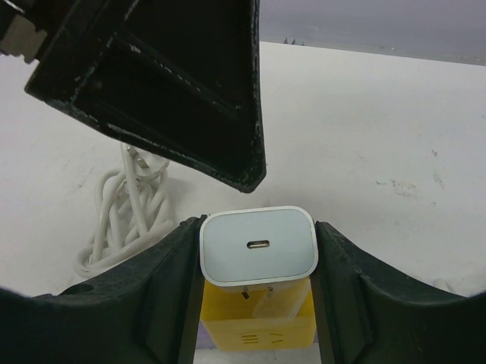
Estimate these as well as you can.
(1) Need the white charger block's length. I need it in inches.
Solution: ~1.6 inches.
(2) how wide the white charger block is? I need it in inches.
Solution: ~1.1 inches.
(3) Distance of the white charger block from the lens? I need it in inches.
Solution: ~4.9 inches.
